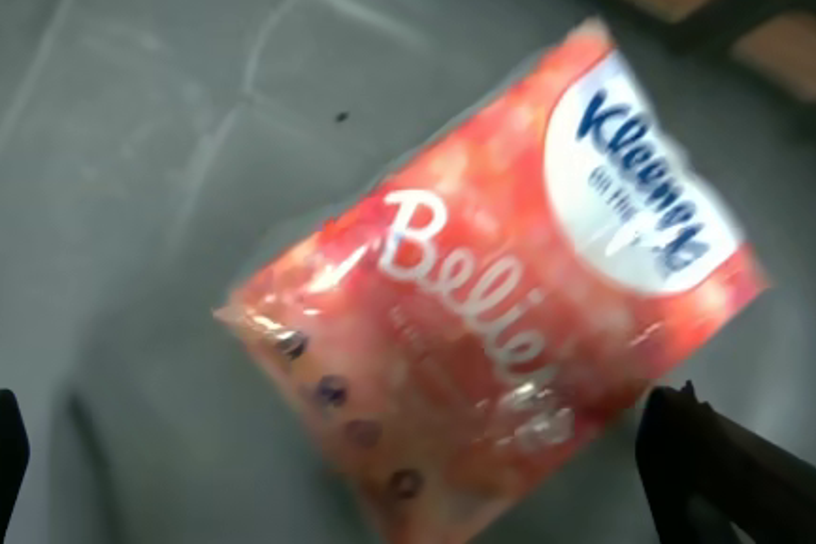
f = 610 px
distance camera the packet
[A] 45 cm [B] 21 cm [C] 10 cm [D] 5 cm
C
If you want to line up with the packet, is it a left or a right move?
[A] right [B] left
A
